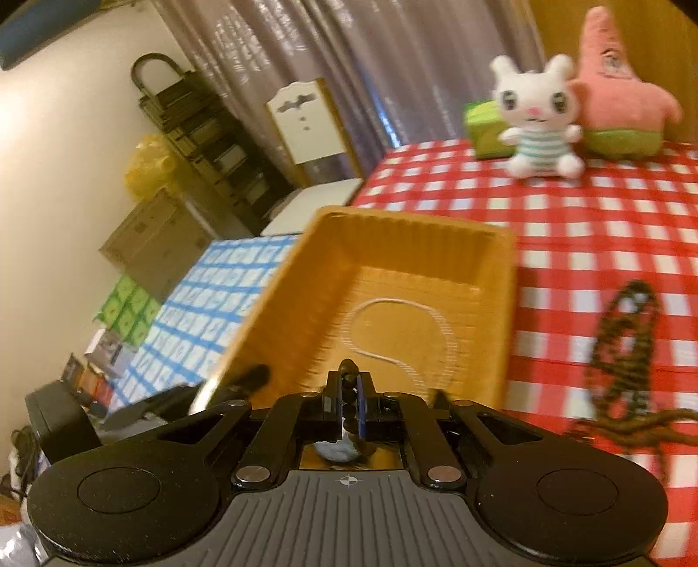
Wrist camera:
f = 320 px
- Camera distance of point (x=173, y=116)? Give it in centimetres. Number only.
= 158.6
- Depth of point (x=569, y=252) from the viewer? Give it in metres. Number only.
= 0.304
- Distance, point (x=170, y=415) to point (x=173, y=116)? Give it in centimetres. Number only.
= 208.7
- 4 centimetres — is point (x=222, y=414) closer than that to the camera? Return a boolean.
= false
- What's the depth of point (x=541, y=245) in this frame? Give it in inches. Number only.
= 13.0
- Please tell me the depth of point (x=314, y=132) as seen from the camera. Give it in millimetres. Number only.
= 1377
